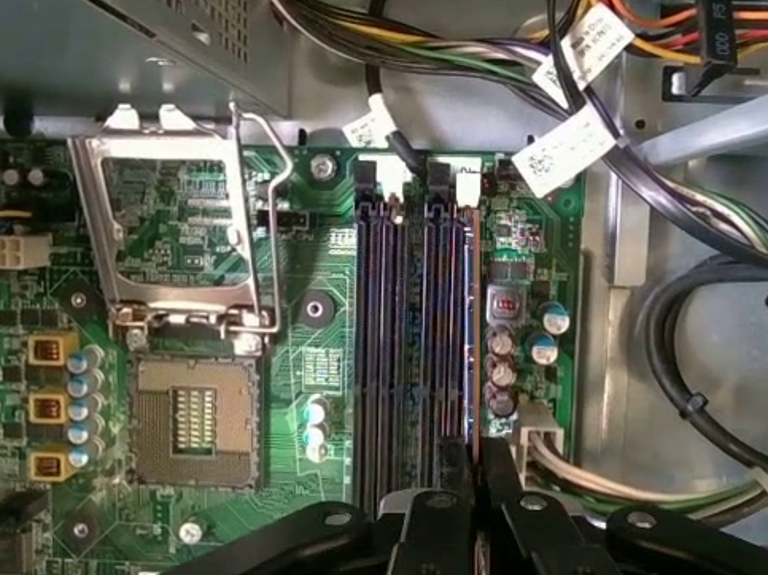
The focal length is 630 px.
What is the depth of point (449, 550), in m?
0.098
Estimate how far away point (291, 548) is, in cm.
9.5
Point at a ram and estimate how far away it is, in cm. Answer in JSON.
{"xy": [476, 335], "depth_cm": 18.7}
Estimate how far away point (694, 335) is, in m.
0.207
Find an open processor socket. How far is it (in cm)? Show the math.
Location: (199, 423)
Edges: (194, 482), (197, 360)
Apparent span = sqrt((197 - 194)^2 + (482 - 360)^2) = 122 px
Actual span: about 3.9 cm
Distance from the camera = focal length * actual span / apparent span = 630 * 3.9 / 122 = 20.1 cm
